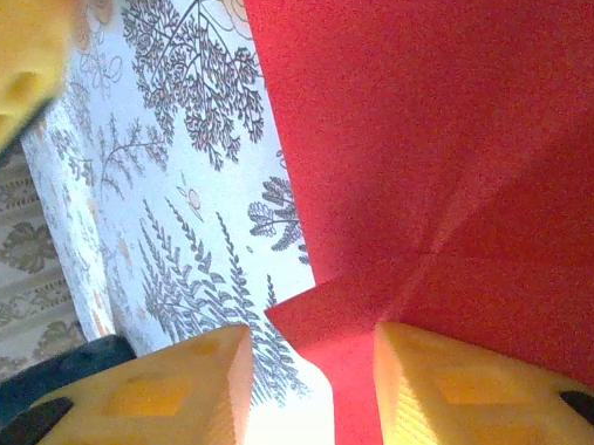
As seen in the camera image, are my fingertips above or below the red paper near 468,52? Below.
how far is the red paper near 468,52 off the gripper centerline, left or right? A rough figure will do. 0.02 m right.
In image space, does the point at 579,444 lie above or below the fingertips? Below.
